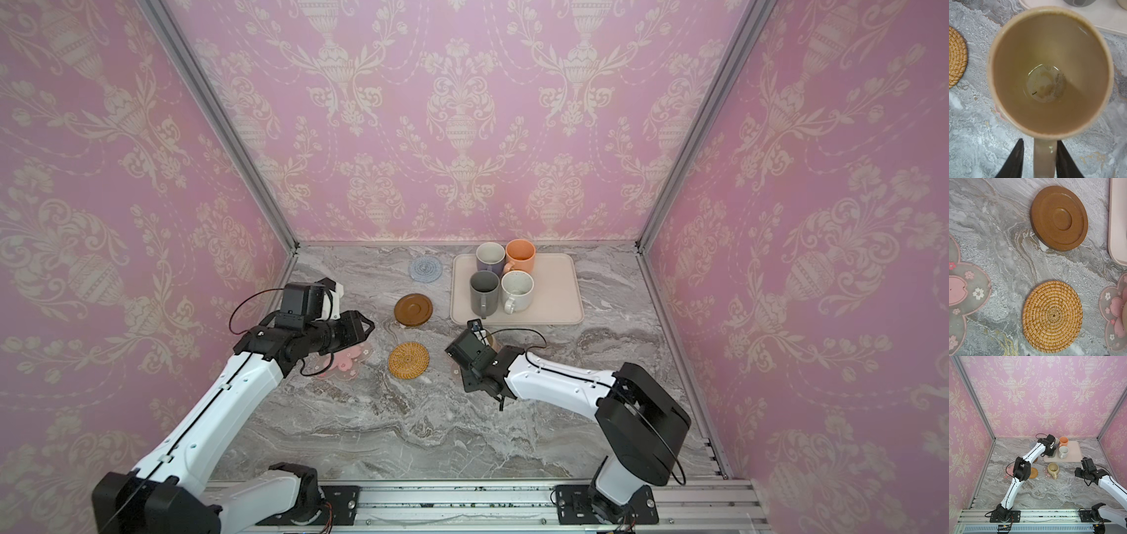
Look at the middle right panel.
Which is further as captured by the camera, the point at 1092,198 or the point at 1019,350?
the point at 1092,198

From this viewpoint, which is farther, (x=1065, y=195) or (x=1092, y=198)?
(x=1092, y=198)

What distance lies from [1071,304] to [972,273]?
0.521 feet

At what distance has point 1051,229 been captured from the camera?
0.938ft

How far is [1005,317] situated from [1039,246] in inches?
4.57

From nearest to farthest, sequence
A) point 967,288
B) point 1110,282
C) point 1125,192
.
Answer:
point 967,288
point 1110,282
point 1125,192

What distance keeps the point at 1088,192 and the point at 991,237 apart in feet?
0.698

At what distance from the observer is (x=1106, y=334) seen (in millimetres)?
303

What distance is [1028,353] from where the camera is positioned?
25.9 centimetres

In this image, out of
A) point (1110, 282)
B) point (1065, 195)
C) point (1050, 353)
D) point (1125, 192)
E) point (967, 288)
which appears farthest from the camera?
point (1125, 192)

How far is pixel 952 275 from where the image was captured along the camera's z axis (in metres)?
0.242

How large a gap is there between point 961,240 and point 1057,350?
0.209 metres

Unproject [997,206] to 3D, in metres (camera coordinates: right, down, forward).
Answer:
(-0.059, -0.087, 0.272)

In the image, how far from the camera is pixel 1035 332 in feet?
0.853

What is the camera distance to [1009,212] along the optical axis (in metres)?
0.277

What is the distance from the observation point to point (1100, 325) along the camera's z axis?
11.95 inches

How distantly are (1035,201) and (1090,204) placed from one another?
124 millimetres

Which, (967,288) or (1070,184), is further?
(1070,184)

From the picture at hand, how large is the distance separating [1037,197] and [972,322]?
0.201 m

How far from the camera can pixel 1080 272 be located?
0.305m

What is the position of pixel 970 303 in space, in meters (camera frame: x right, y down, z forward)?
(-0.087, 0.046, 0.244)

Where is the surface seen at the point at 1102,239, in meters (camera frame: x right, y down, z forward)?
(0.136, -0.054, 0.331)

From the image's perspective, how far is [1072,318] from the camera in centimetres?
28.2
